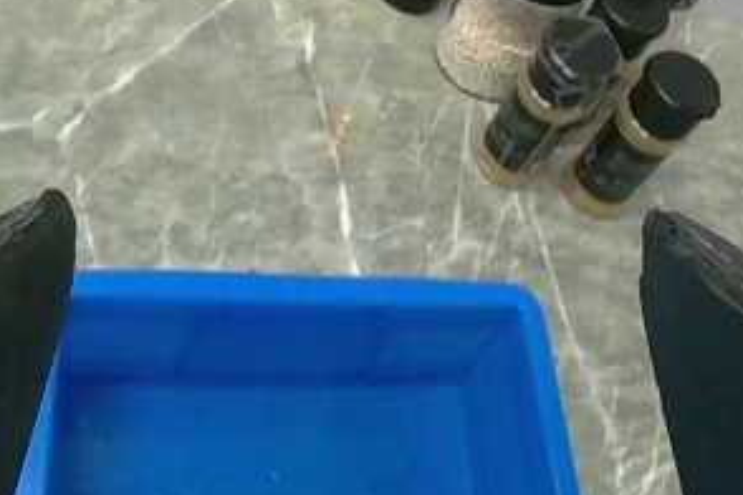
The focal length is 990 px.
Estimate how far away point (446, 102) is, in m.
0.570
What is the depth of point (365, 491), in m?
0.425
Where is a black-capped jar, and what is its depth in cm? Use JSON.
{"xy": [676, 92], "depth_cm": 47.7}
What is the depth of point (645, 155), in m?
0.504
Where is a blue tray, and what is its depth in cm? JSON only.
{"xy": [360, 433], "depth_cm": 43.9}
